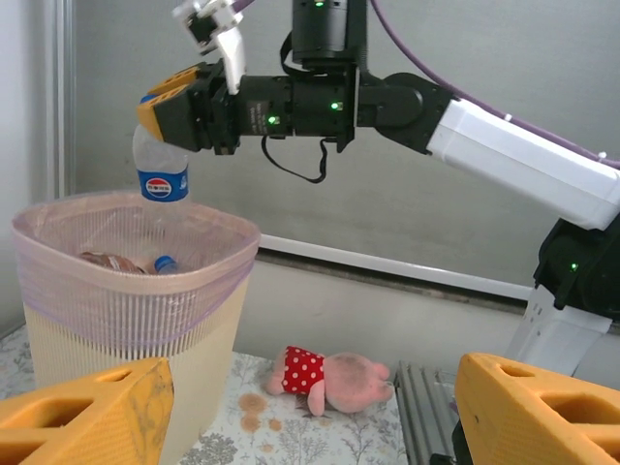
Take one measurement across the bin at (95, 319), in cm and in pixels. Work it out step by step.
True span ~ 25.1 cm
Edges: (23, 296), (232, 347)
Span in the image = sqrt((232 - 23)**2 + (347 - 296)**2) = 215 px
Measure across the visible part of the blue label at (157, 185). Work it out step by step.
True span ~ 5.5 cm
Edges: (140, 187), (187, 184)
Span in the image = sqrt((187 - 140)**2 + (187 - 184)**2) = 47 px
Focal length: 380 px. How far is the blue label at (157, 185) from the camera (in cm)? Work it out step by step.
Distance = focal length * true span / span in the image = 380 * 5.5 / 47 = 44.5 cm
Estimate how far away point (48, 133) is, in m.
0.699
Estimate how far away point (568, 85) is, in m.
0.656
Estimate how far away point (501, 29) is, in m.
0.640
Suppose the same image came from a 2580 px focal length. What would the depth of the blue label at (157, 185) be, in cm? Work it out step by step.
Distance = focal length * true span / span in the image = 2580 * 5.5 / 47 = 301.9 cm
